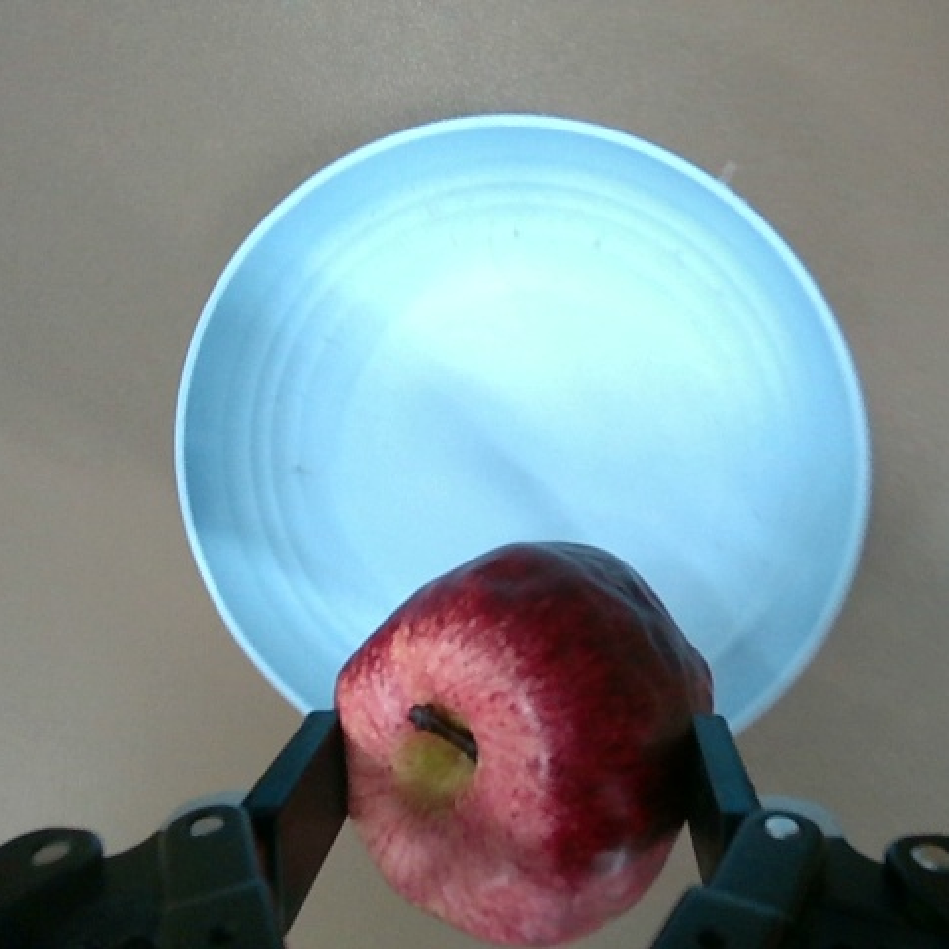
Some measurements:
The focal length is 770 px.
- How wide is the apple at (x=520, y=702) where the fingers would close on it? (in millimetres) Number only.
= 70
- I want to know how far the apple at (x=520, y=702) is from the camera. (in millimetres) Number only.
= 127
